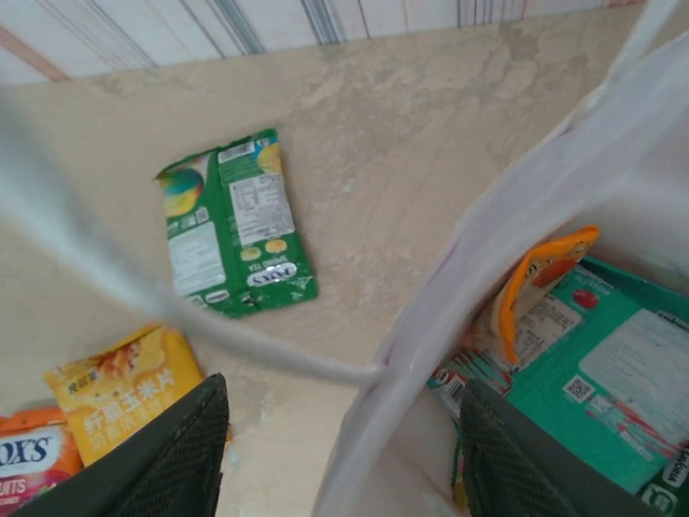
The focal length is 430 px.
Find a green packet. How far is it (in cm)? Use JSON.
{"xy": [238, 257], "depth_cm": 37.2}
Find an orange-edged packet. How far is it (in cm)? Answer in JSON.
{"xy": [39, 455], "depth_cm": 38.4}
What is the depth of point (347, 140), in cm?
40.0
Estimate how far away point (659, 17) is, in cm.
35.0
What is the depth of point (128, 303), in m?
0.424
